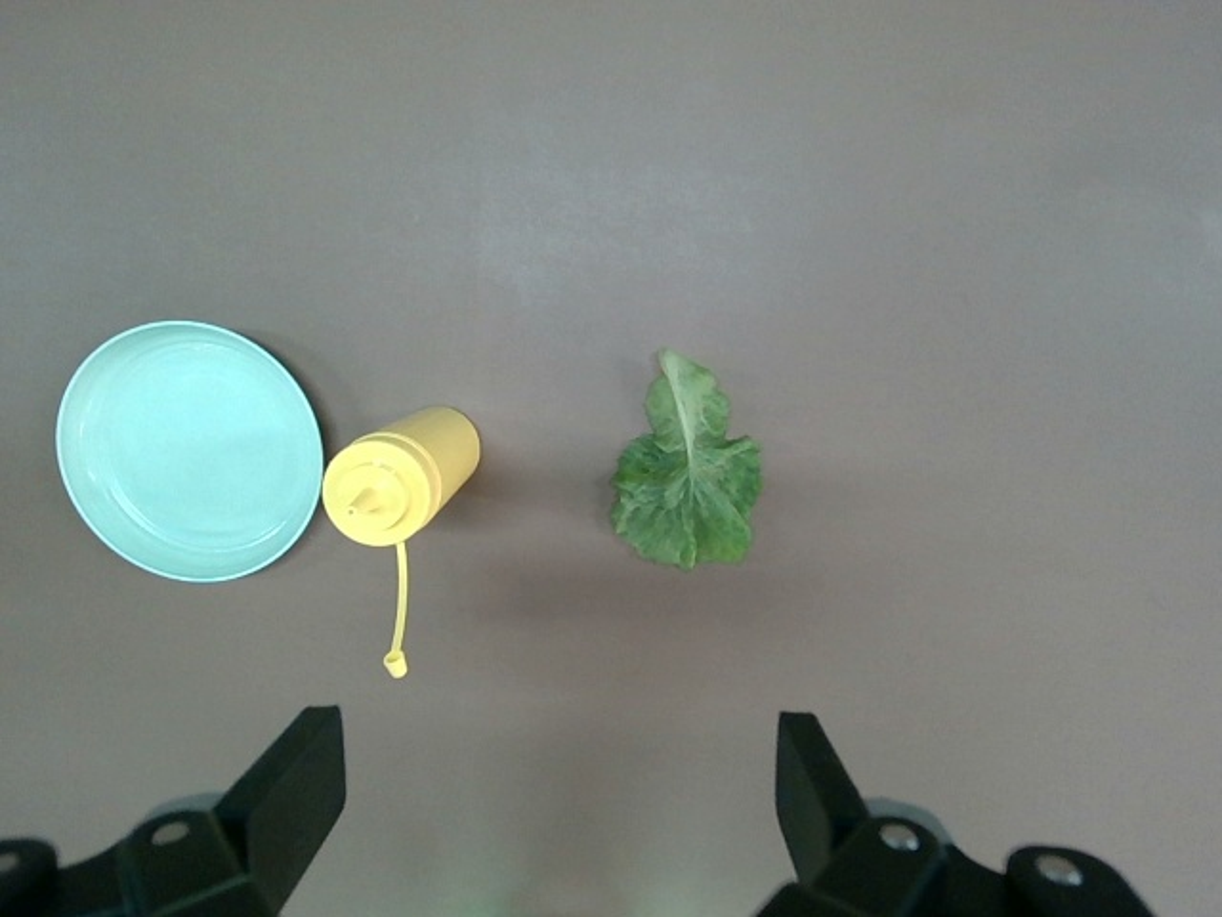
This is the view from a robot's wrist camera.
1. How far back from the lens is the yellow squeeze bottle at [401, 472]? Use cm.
41.1 cm
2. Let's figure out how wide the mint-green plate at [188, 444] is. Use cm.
19.5 cm
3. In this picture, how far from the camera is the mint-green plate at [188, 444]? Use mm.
565 mm
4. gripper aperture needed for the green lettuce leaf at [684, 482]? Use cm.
10.6 cm
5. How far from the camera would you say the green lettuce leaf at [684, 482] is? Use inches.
22.1 in
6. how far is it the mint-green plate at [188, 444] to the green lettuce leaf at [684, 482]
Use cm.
38.3 cm
